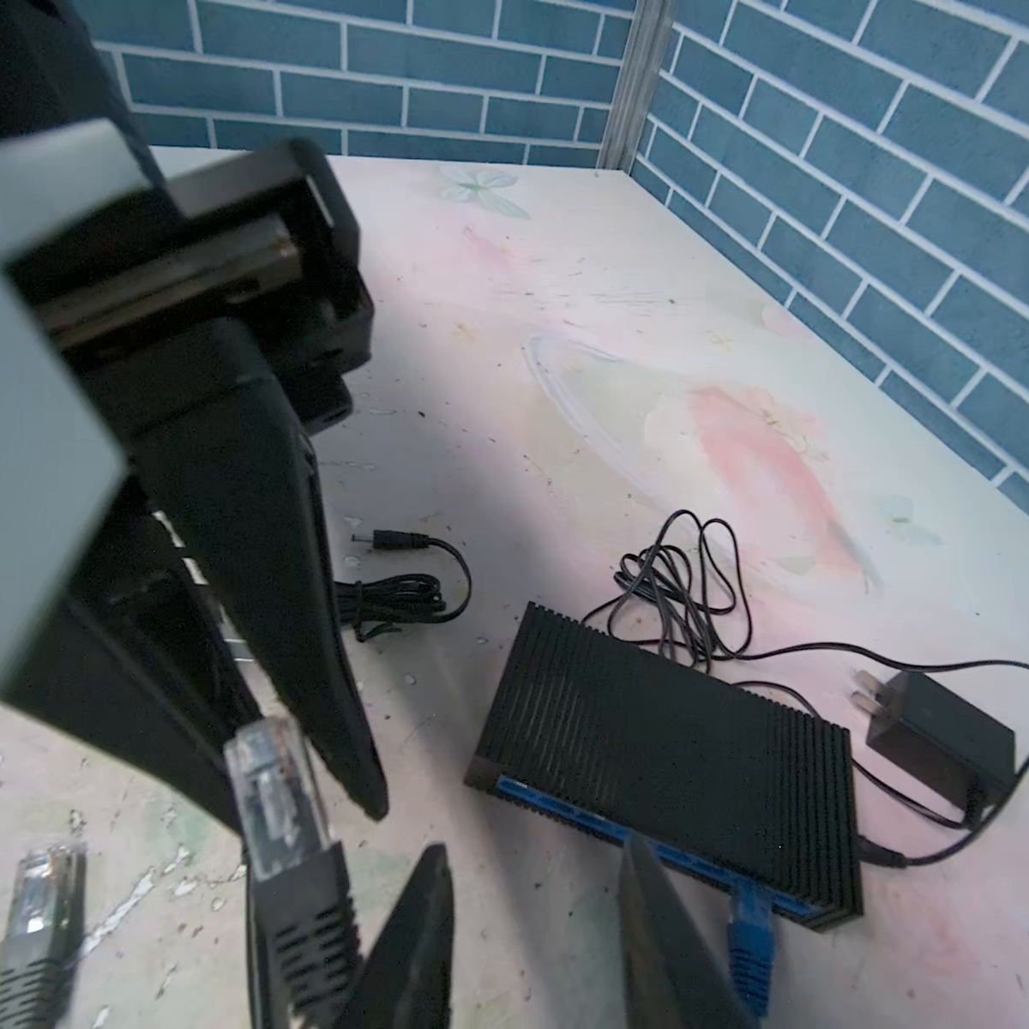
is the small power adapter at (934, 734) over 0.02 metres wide yes
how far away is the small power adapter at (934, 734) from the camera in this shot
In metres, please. Somewhere near 0.250 metres.
